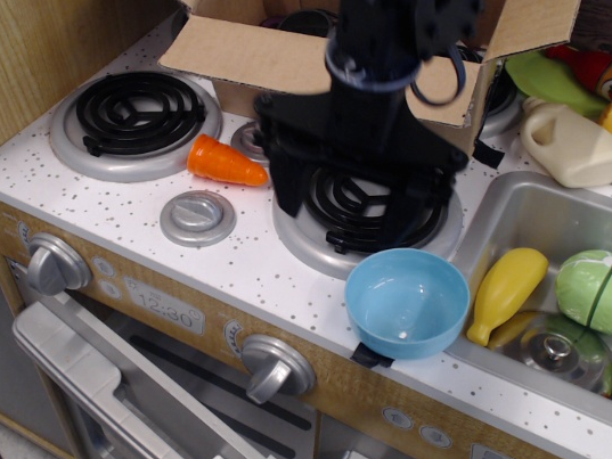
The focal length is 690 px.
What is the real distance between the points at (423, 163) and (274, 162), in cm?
7.2
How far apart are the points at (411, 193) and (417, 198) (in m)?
0.004
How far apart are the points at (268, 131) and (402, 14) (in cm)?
10.7
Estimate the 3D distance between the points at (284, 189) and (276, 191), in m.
0.006
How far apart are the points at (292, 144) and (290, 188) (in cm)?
2.5
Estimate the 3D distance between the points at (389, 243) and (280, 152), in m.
0.076
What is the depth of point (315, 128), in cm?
31.7
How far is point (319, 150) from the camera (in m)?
0.333
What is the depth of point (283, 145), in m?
0.329
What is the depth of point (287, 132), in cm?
32.9
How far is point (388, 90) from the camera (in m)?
0.273
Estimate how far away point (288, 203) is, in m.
0.359
